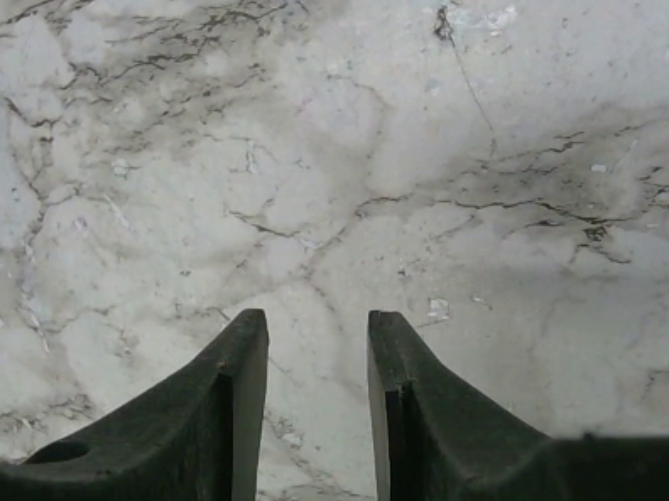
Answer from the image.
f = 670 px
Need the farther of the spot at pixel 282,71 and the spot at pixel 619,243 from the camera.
The spot at pixel 282,71.
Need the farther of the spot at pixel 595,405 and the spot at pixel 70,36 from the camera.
The spot at pixel 70,36.
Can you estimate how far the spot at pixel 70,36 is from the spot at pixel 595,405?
220 mm.
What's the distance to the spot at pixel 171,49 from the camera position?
228 mm.
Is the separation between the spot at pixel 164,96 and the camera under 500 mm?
Yes.
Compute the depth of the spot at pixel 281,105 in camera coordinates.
214 mm.
